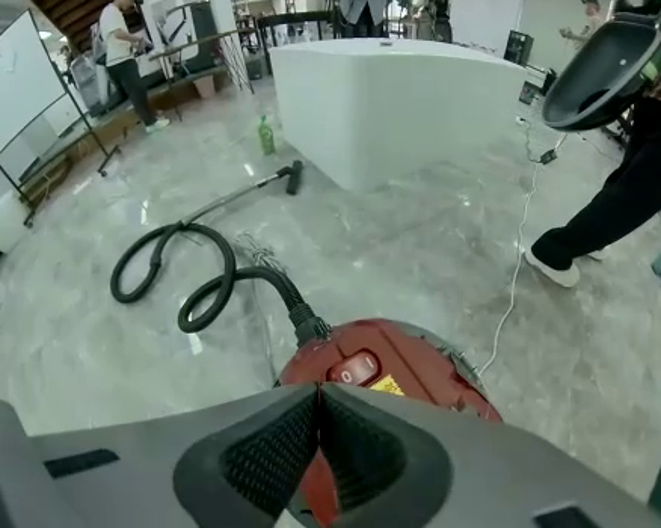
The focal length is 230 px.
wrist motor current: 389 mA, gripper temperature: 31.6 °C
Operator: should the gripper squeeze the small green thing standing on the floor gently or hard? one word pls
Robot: gently
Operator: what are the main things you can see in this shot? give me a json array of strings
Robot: ["red vacuum cleaner", "black hose", "green bottle", "white counter", "white cable", "whiteboard", "people"]
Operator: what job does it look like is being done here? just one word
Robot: cleaning
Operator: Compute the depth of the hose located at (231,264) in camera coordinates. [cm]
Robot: About 72 cm
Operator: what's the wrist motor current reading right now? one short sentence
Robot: the wrist motor current is 389 mA.
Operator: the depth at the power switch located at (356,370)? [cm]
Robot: About 22 cm
